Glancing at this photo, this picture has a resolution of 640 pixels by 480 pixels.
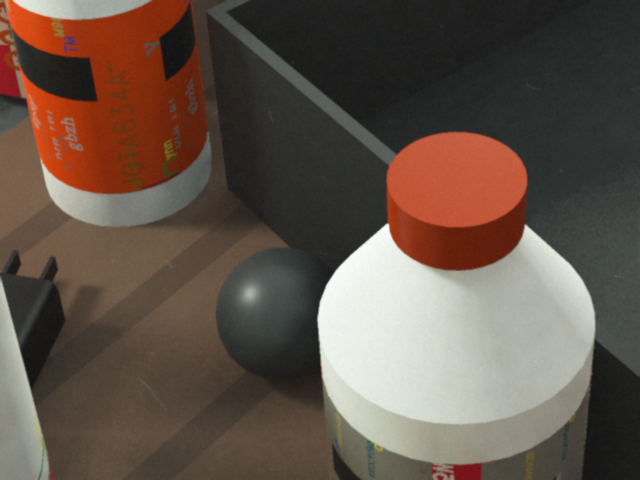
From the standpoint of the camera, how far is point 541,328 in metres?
0.372

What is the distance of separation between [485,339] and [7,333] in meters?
0.124

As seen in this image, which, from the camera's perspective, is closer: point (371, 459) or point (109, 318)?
point (371, 459)

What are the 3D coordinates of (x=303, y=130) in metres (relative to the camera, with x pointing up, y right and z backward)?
(0.033, -0.005, -0.502)

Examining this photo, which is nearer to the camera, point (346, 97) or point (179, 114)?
point (179, 114)

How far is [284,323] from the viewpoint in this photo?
1.589ft

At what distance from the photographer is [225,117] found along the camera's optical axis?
547 millimetres

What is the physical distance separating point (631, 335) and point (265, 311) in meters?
0.114

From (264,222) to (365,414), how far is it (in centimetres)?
18.8

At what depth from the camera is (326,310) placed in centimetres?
39.1

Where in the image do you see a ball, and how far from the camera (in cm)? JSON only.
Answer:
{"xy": [274, 313], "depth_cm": 48.4}

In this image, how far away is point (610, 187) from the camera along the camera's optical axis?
0.561m

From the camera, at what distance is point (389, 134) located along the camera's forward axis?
58.5cm

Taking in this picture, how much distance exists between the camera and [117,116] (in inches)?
20.87

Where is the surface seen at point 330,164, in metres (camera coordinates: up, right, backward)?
(0.022, 0.003, -0.498)

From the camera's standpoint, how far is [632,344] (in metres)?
0.511

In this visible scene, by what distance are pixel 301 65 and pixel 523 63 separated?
0.096m

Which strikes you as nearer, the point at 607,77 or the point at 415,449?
the point at 415,449
